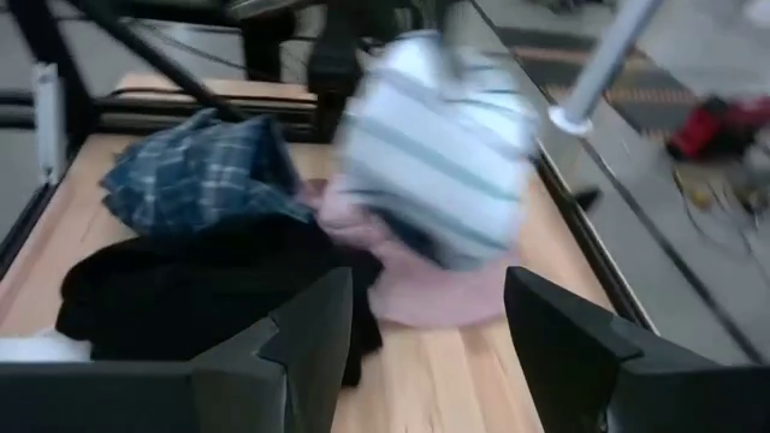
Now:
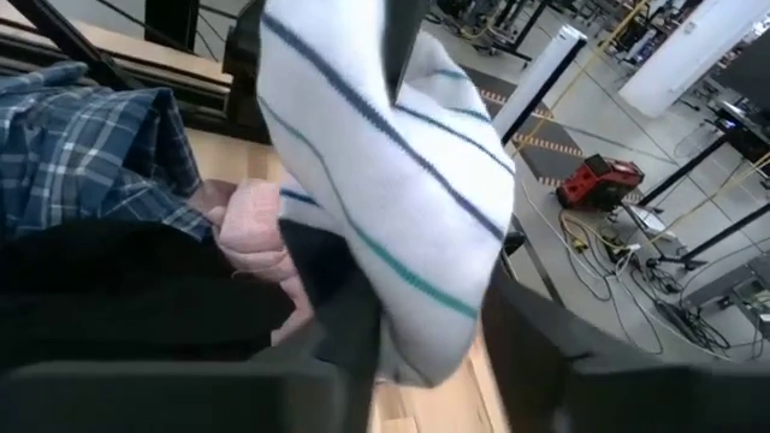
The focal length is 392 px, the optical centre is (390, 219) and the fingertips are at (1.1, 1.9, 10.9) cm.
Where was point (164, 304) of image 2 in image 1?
[289, 269]
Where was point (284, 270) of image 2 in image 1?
[371, 239]
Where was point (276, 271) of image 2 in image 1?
[365, 240]
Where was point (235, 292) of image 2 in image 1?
[337, 258]
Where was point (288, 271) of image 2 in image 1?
[374, 240]
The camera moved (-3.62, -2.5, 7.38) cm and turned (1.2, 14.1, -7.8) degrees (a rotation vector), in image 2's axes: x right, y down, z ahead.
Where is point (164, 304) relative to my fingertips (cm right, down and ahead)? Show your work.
Match in image 1: (289, 269)
Lens distortion: small
Without the rotation = (289, 269) rotated by (-1.2, -14.1, 7.8) degrees = (169, 260)
Parallax in y = 260 - 304 = -44 px
Pixels from centre = 260 - 219 = 41 px
Depth = (focal length · move down - pixels from centre · move ahead) / parallax = (392 · (-2.5) - 41 · 7.38) / (-44) = (-980 - 302.58) / (-44) = -1282.58 / (-44) = 29.1 cm
Right of the camera ≈ -17.0 cm
Down from the camera ≈ 6.4 cm
From the fingertips = (right, down, depth) - fingertips = (-17.0, 6.4, 29.1) - (1.1, 1.9, 10.9) = (-18.1, 4.5, 18.2) cm
Between the fingers? no
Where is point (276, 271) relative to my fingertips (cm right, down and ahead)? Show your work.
Match in image 1: (365, 240)
Lens distortion: small
Without the rotation = (365, 240) rotated by (-1.2, -14.1, 7.8) degrees = (261, 239)
Parallax in y = 239 - 271 = -32 px
Pixels from centre = 239 - 219 = 20 px
Depth = (focal length · move down - pixels from centre · move ahead) / parallax = (392 · (-2.5) - 20 · 7.38) / (-32) = (-980 - 147.6) / (-32) = -1127.6 / (-32) = 35.2 cm
Right of the camera = (x - centre x) · depth / focal length = (276 - 390) · 35.2 / 392 = -10.2 cm
Down from the camera = (y - centre y) · depth / focal length = (271 - 219) · 35.2 / 392 = 4.7 cm
From the fingertips = (right, down, depth) - fingertips = (-10.2, 4.7, 35.2) - (1.1, 1.9, 10.9) = (-11.3, 2.8, 24.3) cm
Between the fingers? no
